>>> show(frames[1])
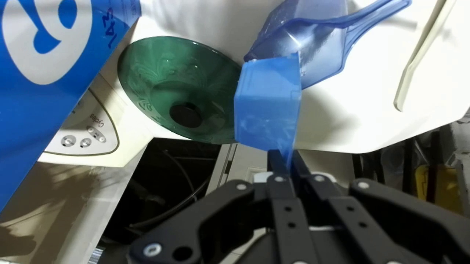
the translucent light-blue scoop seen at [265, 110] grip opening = 39 millimetres
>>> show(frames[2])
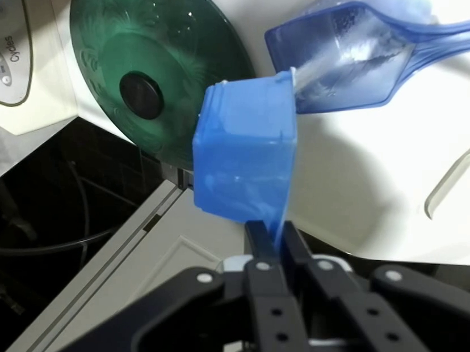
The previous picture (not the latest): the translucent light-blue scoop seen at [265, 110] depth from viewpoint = 157 millimetres
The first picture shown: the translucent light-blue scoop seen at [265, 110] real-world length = 62 millimetres
